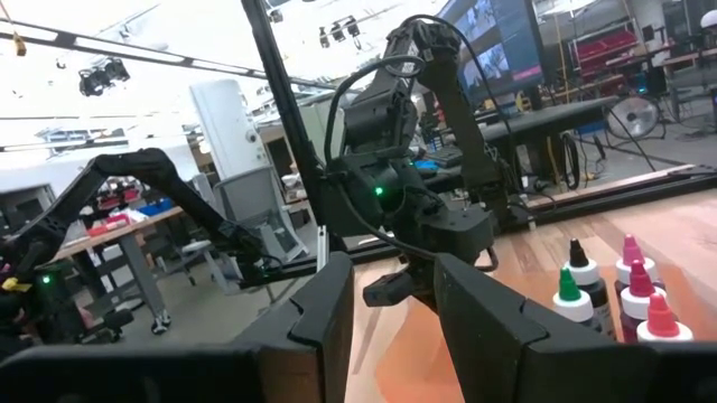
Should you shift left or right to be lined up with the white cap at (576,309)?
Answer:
Right
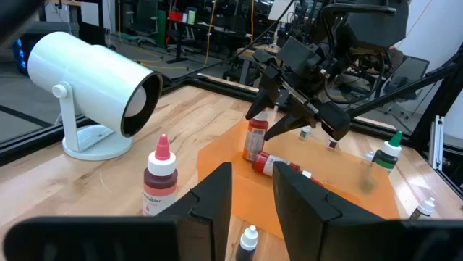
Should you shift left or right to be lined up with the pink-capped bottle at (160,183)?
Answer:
Left
